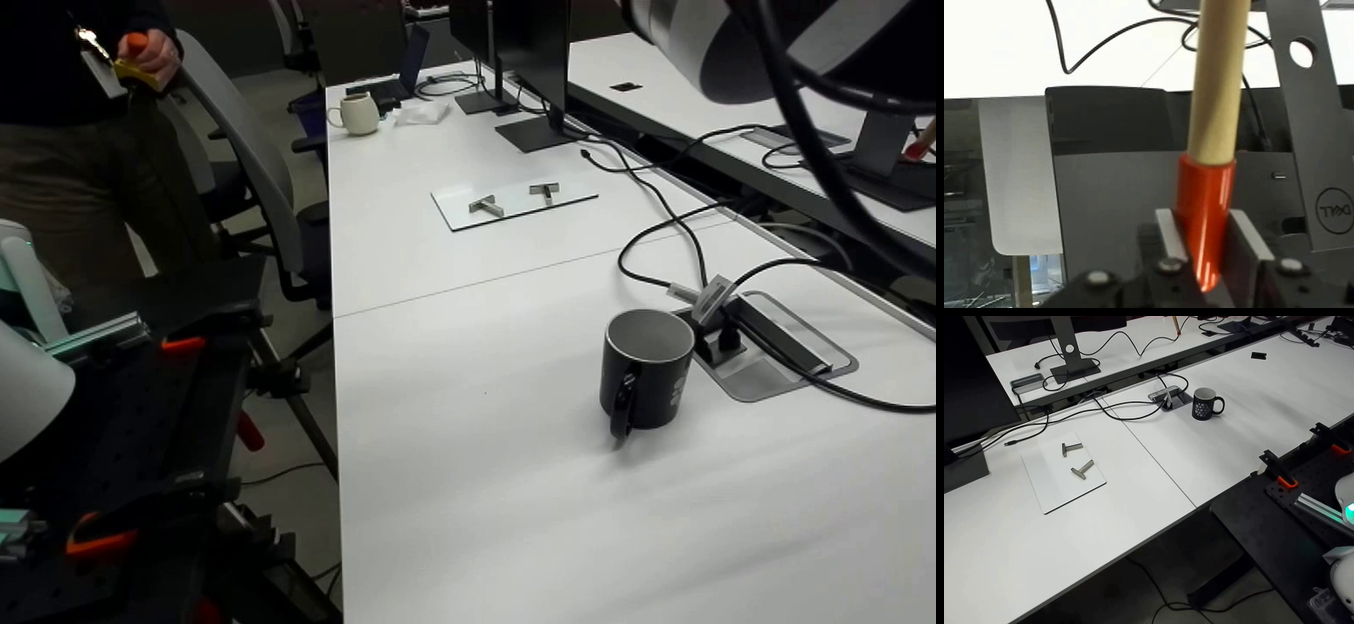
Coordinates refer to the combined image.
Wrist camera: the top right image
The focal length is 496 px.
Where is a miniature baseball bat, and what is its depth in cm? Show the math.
Location: (1222, 44)
Endpoints: (1191, 112), (1238, 118)
Apparent size = √((1238 - 1191)² + (118 - 112)²) = 47 px
Real size ≈ 1.4 cm
Depth = focal length · real size / apparent size = 496 · 1.4 / 47 = 14.8 cm
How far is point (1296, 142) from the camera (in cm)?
58.4
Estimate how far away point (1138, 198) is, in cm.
55.2
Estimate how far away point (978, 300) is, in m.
5.095
